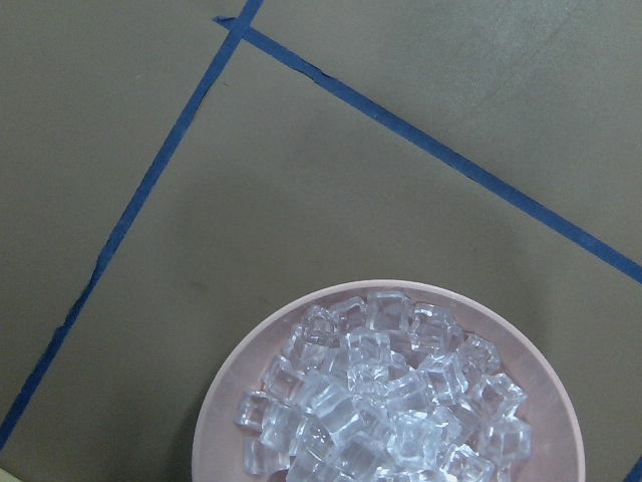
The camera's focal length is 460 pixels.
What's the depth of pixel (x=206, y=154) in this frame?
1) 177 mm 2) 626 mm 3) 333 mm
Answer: 3
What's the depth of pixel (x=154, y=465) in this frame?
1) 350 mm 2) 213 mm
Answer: 1
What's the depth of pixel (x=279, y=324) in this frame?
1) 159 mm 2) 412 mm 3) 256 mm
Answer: 3
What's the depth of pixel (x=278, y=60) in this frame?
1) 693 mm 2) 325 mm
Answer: 2
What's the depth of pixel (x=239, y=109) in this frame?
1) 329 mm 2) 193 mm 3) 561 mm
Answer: 1
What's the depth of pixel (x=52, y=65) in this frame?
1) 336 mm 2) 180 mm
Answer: 1
